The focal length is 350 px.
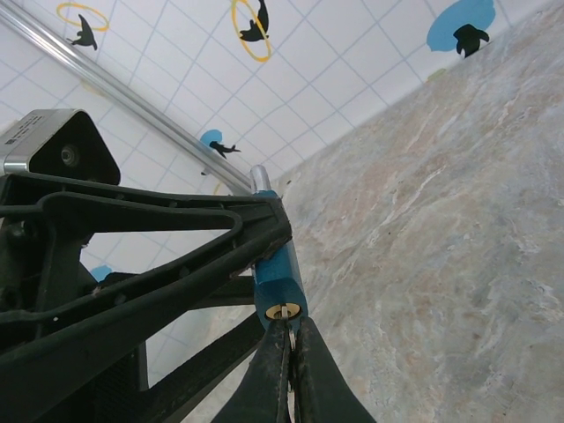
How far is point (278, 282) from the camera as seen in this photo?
93mm

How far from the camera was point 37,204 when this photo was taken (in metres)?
0.09

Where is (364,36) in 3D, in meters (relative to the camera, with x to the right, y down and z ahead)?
(0.121, -0.269, 0.525)

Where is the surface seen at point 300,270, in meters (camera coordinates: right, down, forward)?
(0.022, 0.080, 0.478)

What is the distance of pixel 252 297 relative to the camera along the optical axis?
0.13m

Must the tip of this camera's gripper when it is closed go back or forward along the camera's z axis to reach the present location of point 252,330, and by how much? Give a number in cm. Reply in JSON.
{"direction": "forward", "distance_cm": 2.5}

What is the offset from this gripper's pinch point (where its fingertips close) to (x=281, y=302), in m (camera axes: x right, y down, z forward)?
(-0.003, -0.009, 0.003)

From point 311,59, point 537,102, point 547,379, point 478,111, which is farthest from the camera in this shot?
point 311,59

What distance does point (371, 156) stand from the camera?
510mm

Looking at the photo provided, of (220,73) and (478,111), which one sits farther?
(220,73)

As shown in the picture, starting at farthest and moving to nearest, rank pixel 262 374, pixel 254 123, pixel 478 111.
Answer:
pixel 254 123, pixel 478 111, pixel 262 374

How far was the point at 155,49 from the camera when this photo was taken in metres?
0.66

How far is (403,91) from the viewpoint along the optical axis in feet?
1.88

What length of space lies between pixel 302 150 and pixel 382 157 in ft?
0.95

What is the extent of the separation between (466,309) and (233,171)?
685mm

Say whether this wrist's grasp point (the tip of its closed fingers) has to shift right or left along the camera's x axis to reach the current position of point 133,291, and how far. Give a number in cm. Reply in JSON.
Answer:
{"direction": "left", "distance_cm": 3.7}

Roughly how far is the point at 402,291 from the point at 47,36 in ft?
2.63

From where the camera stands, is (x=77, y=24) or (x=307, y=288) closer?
(x=307, y=288)

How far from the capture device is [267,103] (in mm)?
681

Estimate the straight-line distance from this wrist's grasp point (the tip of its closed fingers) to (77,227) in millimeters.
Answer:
70

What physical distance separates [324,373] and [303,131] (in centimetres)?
67.4

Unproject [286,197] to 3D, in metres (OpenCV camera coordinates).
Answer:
(0.003, -0.028, 0.678)

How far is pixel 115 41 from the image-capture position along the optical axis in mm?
668

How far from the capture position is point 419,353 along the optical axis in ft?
0.88

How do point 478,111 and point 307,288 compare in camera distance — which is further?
point 307,288

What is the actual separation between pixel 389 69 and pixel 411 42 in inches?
2.06

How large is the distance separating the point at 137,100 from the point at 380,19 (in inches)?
21.11
